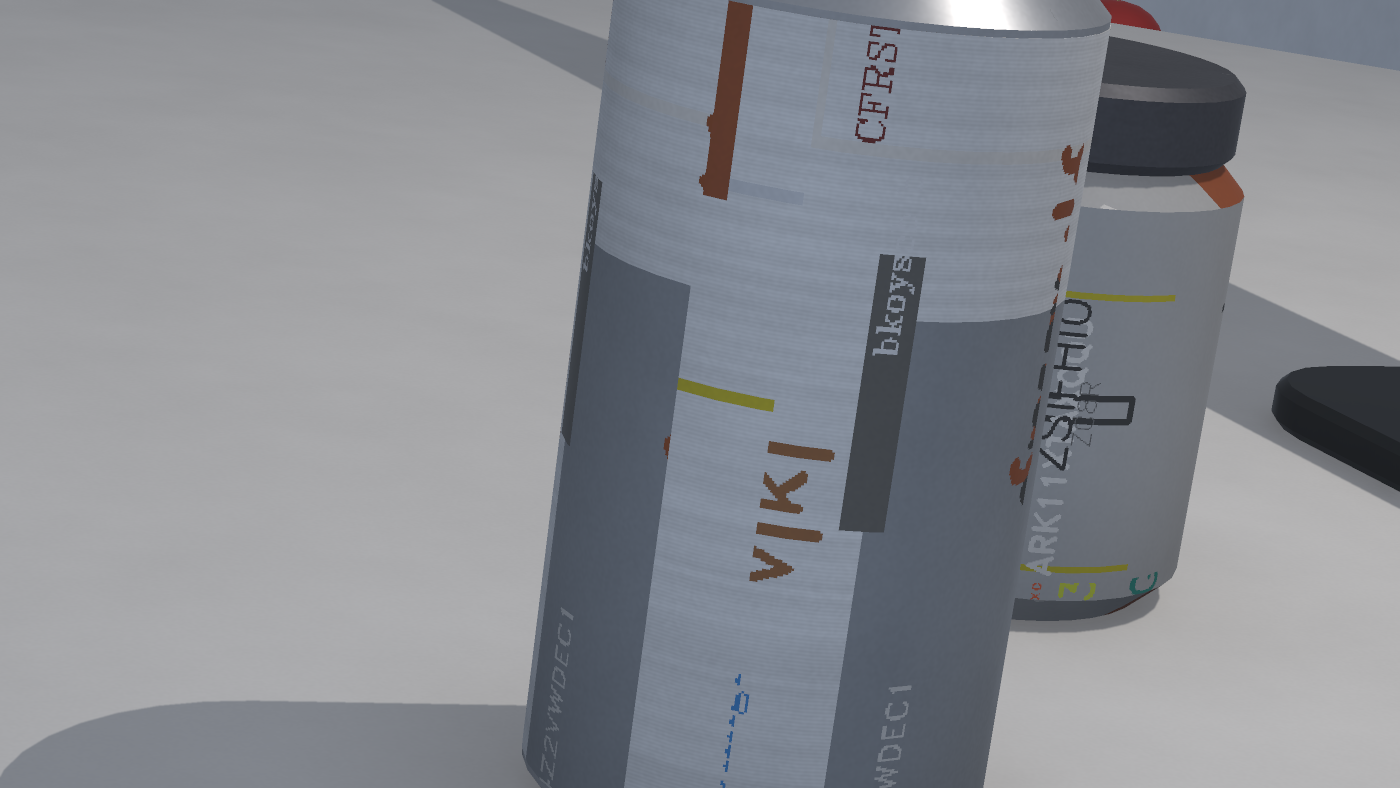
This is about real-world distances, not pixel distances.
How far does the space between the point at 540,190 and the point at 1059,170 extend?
437mm

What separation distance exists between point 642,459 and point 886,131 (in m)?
0.055

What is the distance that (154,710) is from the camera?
1.420 ft

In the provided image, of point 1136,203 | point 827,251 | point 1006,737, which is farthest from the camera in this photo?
point 1136,203

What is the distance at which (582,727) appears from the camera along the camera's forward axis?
40.4 cm

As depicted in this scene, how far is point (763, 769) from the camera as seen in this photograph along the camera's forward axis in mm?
394

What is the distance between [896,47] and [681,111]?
29 mm

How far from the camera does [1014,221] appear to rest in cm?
38.2

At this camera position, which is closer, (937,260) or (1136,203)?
(937,260)

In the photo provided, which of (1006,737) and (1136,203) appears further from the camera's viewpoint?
(1136,203)

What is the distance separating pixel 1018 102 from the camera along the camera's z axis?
0.376 meters

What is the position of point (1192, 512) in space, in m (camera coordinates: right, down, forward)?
(0.098, 0.024, 0.598)

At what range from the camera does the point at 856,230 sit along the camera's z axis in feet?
1.228

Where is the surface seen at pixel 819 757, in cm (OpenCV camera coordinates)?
(1.6, 4.8, 39.4)

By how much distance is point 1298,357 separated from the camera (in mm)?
740

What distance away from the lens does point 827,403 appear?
38.0cm

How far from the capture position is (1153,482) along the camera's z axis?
518mm

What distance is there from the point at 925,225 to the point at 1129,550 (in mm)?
158

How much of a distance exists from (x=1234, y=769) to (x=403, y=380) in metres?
0.217

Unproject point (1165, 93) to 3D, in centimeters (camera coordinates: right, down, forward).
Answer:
(7.7, -5.0, 49.7)

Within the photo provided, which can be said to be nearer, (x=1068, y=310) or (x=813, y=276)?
(x=813, y=276)

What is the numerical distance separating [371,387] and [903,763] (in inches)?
9.23

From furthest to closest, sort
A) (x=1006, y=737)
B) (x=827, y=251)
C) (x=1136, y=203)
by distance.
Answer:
(x=1136, y=203)
(x=1006, y=737)
(x=827, y=251)
